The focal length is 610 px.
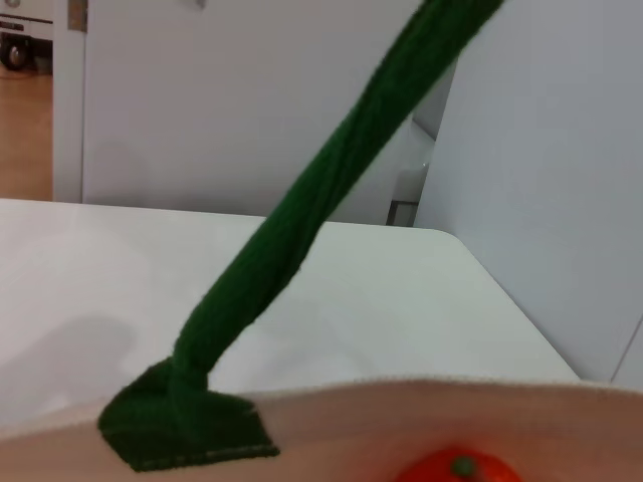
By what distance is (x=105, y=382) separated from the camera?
438 millimetres

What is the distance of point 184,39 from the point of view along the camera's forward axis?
69.6 cm

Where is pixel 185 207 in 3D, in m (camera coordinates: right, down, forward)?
(-0.185, -0.046, 0.790)

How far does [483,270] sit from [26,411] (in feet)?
1.650

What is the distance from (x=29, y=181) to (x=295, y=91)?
1.724 m

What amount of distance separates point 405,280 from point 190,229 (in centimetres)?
24.6

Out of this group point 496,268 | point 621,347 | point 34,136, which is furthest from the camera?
point 34,136

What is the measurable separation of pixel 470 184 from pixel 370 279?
0.696 ft

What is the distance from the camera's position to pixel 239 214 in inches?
32.15

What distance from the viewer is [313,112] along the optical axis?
782 mm

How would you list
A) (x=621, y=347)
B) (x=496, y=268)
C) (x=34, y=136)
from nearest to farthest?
(x=621, y=347) → (x=496, y=268) → (x=34, y=136)

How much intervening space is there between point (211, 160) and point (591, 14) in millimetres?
454

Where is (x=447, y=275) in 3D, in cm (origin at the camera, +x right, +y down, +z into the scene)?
(13.6, 3.8, 69.3)

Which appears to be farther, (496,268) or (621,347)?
(496,268)

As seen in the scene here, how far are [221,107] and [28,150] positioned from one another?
6.434 feet

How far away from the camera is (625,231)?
20.24 inches

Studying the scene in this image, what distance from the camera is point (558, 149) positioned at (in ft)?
1.995

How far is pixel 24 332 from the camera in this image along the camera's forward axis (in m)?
0.474

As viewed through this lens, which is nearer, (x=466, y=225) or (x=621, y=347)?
(x=621, y=347)

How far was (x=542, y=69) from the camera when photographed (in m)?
0.634

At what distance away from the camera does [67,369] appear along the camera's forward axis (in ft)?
1.458

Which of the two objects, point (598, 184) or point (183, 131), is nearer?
point (598, 184)

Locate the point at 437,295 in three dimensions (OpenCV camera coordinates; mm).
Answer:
(116, 57, 645)
